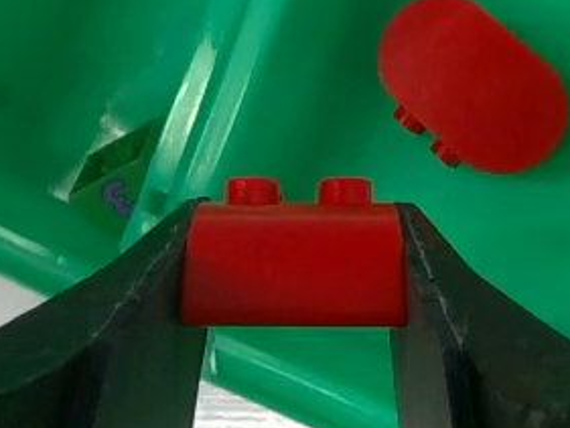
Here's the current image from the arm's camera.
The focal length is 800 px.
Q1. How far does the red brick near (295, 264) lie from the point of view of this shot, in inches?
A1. The red brick near (295, 264) lies at roughly 4.9 in from the camera.

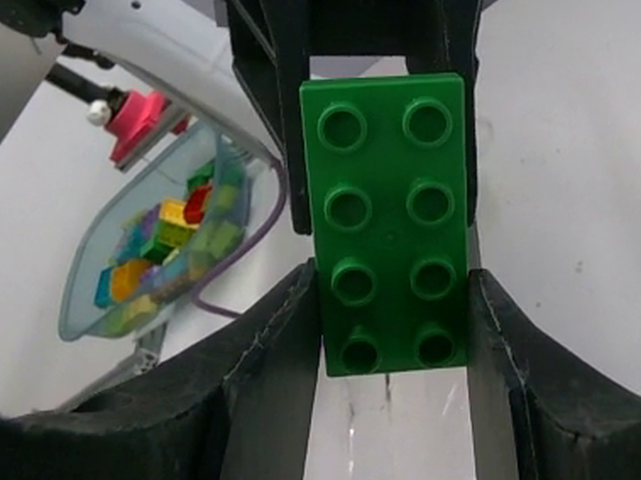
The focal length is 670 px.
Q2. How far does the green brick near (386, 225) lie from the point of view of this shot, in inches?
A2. The green brick near (386, 225) lies at roughly 5.1 in from the camera.

